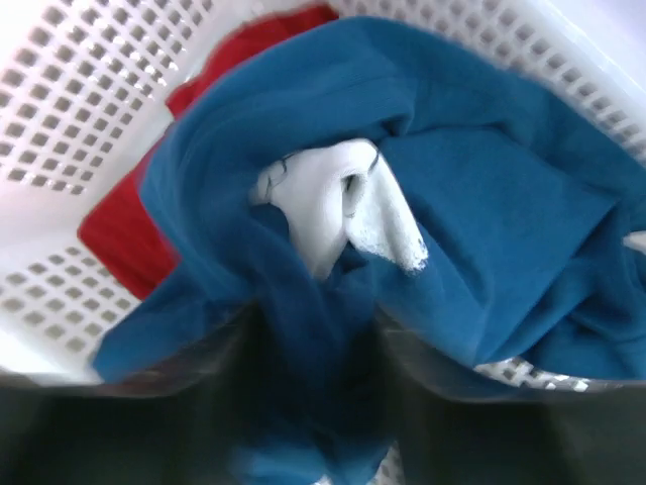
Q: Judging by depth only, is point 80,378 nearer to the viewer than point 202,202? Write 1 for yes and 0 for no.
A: 0
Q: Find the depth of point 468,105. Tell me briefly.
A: Point 468,105 lies at roughly 17.3 cm from the camera.
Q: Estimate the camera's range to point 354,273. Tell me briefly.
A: The image puts point 354,273 at a depth of 13.6 cm.
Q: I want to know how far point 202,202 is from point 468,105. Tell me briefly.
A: The estimated distance from point 468,105 to point 202,202 is 12.2 cm.
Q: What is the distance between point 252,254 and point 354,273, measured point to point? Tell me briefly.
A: The distance separating point 252,254 and point 354,273 is roughly 3.5 cm.
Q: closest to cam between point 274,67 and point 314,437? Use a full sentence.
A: Of point 274,67 and point 314,437, the shallower in depth is point 314,437.
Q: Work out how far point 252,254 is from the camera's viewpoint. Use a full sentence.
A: From where the picture was taken, point 252,254 is about 12.8 cm away.
